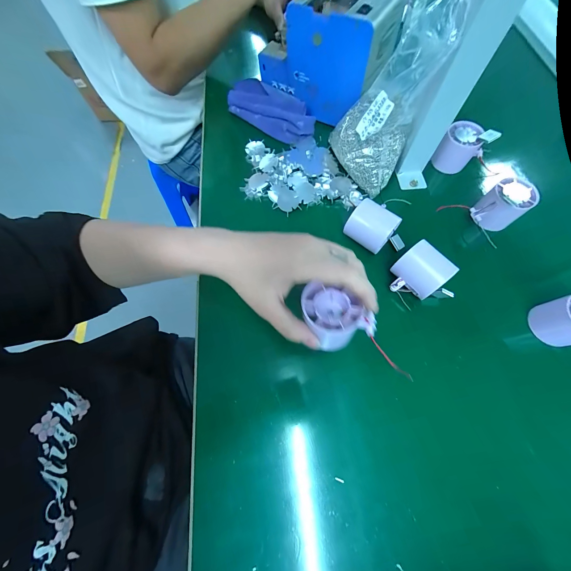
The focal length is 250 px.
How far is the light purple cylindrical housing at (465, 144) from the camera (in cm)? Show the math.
Opposite edges: (480, 125), (437, 171)
True size ≈ 9.9 cm
Apparent size = √((480 - 437)² + (171 - 125)²) = 63 px
Distance from the camera = focal length · true size / apparent size = 250 · 9.9 / 63 = 39.3 cm
